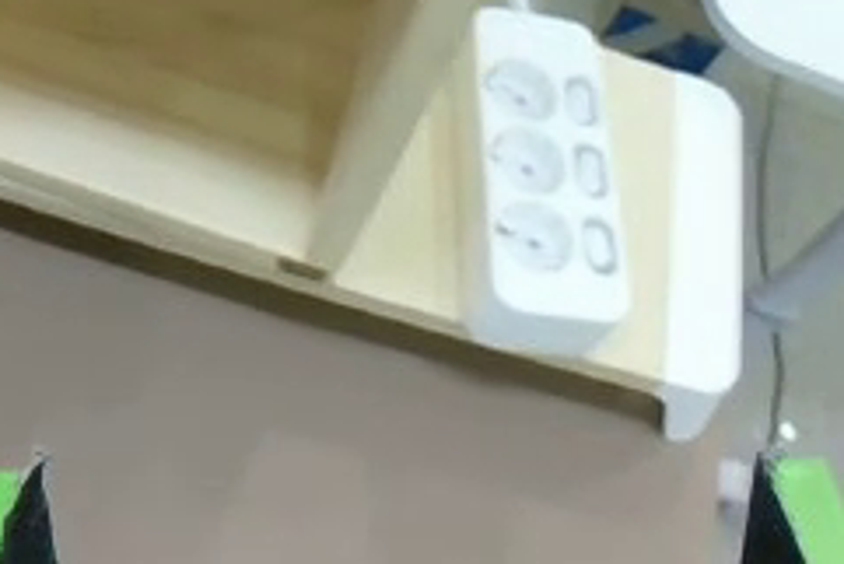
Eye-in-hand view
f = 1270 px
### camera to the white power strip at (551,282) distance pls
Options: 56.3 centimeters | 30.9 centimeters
56.3 centimeters

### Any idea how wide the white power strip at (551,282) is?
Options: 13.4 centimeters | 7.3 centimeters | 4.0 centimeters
7.3 centimeters

